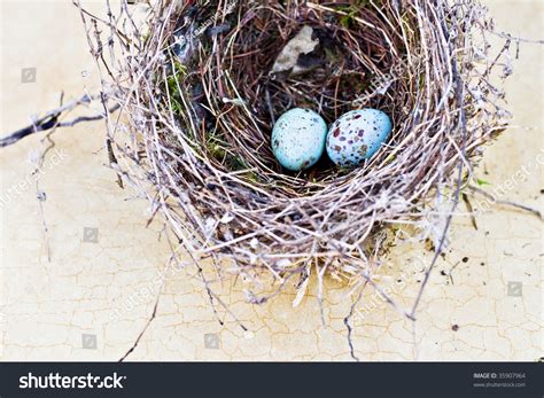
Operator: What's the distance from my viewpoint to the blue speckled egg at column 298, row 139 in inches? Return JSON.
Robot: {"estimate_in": 17}
